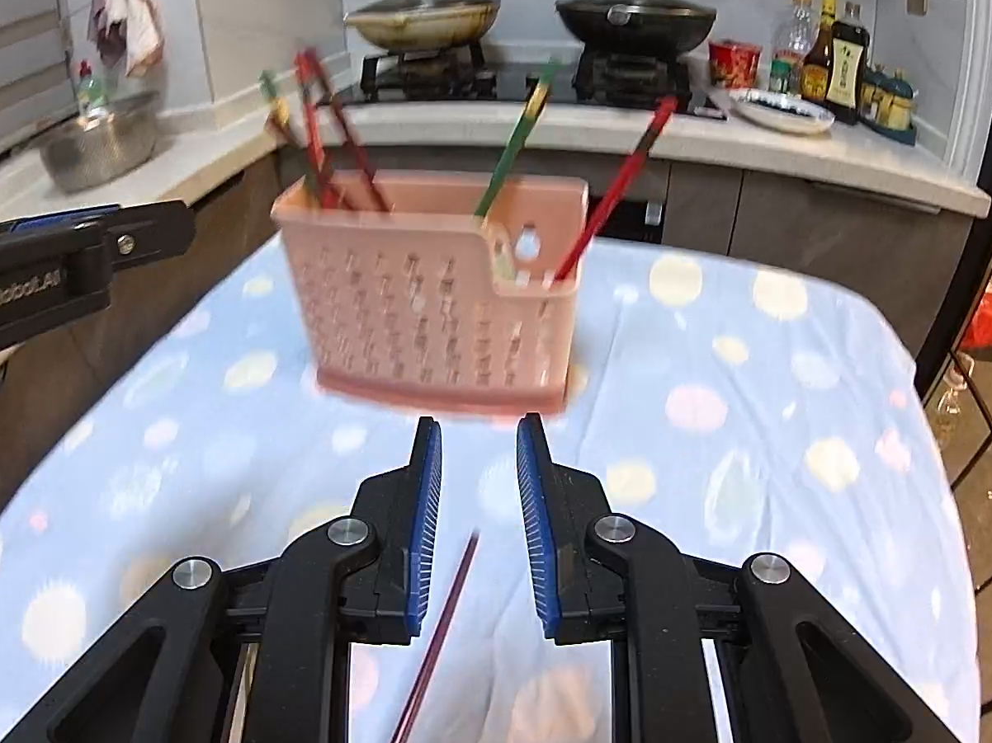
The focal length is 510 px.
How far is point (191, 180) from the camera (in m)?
0.649
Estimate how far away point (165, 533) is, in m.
0.259
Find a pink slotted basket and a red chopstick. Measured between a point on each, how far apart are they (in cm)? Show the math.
Pink slotted basket: at (408, 313), depth: about 30.6 cm
Red chopstick: at (637, 157), depth: about 28.1 cm
Gap in the image plane: about 16.4 cm
Depth gap = 30.6 - 28.1 = 2.5 cm
Straight-line distance = sqrt(gap in the image plane^2 + depth gap^2) = sqrt(16.4^2 + 2.5^2) = 16.6 cm
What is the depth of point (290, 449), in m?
0.321
